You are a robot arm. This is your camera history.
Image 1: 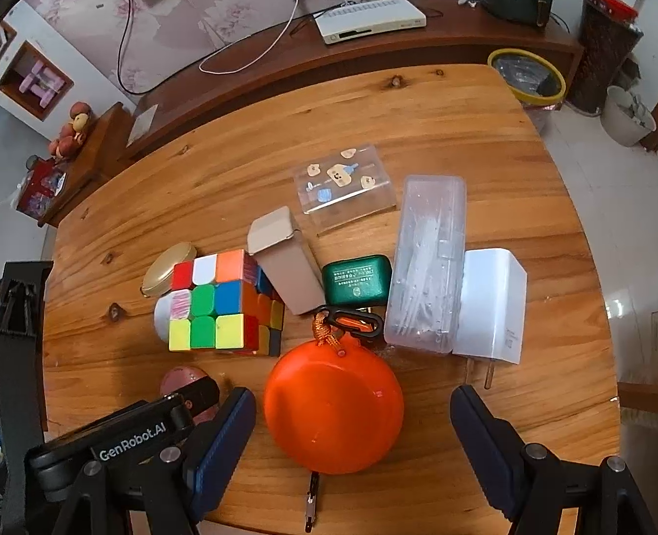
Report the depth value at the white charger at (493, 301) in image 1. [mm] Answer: 125 mm
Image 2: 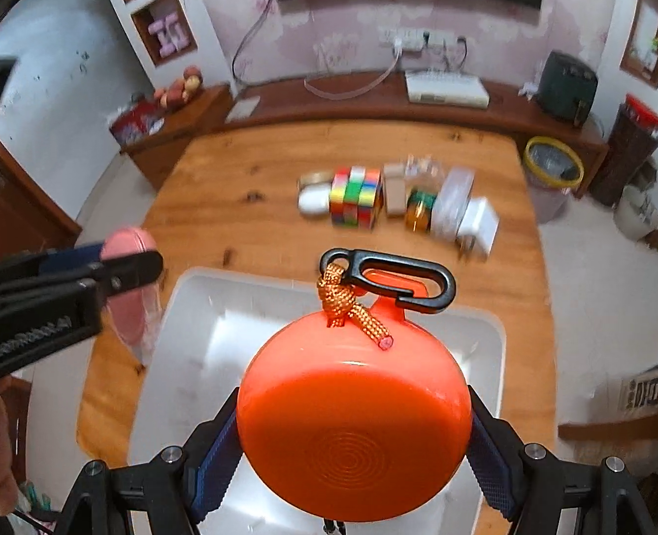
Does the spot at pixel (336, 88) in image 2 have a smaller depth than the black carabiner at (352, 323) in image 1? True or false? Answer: false
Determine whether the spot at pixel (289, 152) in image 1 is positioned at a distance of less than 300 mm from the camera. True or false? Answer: true
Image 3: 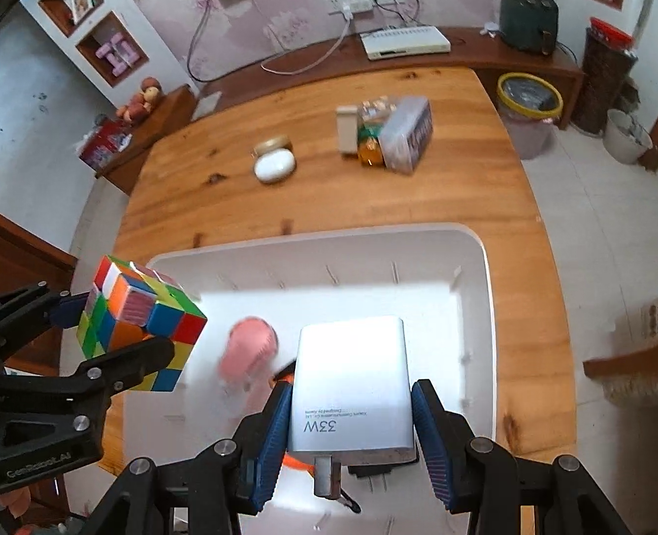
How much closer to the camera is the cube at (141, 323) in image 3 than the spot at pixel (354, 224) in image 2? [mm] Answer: 254 mm
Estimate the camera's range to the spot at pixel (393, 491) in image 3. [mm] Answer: 200 mm
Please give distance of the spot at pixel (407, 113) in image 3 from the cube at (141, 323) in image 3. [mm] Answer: 311 mm
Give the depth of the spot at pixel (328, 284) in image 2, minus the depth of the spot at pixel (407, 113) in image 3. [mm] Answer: -202 mm
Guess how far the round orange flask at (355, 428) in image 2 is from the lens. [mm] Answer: 75 mm
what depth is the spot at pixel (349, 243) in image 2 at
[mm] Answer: 372 mm
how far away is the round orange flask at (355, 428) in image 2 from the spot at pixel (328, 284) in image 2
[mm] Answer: 44 mm
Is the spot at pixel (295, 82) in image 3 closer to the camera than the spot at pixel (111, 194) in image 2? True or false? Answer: true
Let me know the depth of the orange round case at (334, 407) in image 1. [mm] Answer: 130 mm
